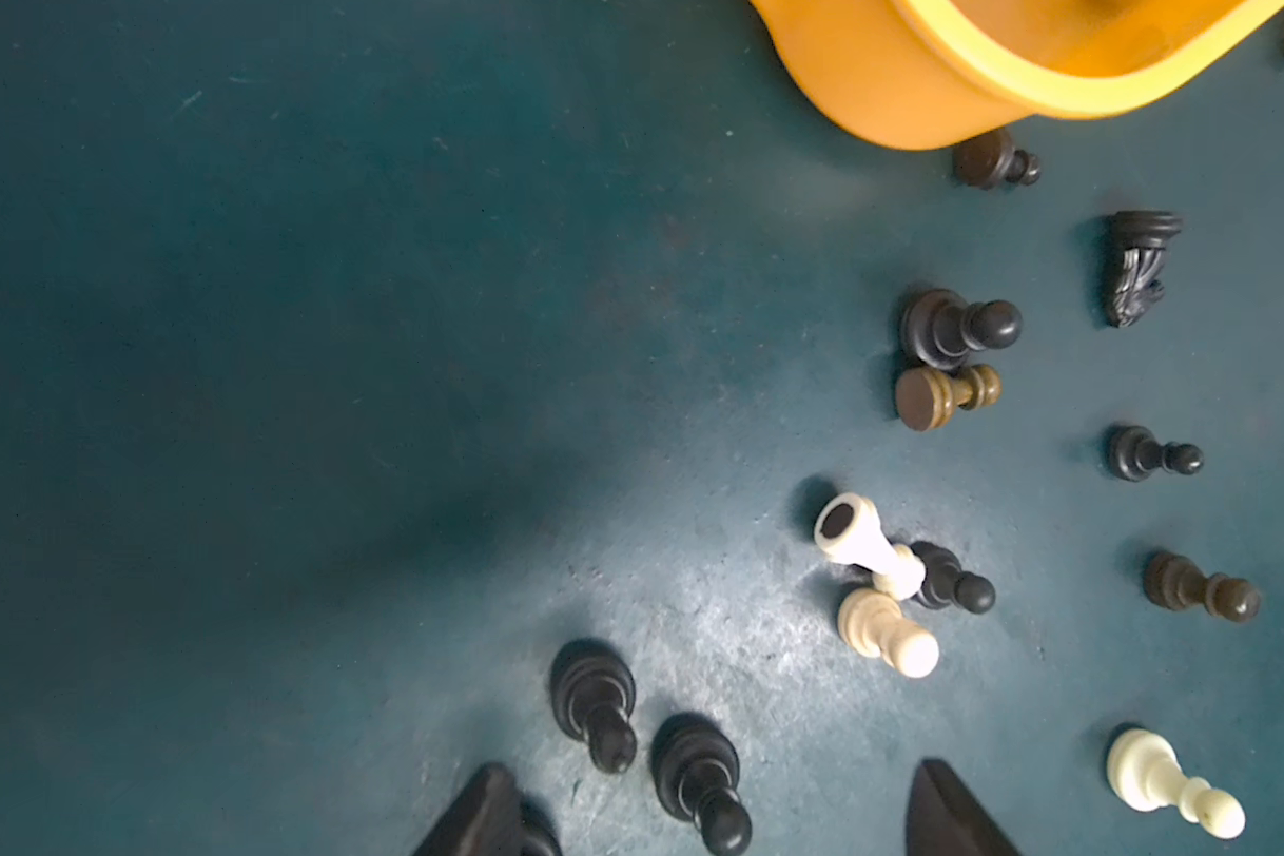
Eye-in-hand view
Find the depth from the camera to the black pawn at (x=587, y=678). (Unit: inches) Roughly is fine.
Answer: 6 inches
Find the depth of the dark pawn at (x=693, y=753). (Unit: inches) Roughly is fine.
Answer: 7 inches
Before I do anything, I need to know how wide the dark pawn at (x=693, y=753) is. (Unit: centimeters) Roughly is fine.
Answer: 2 centimeters
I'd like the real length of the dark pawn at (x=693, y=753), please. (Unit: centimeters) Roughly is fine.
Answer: 3 centimeters
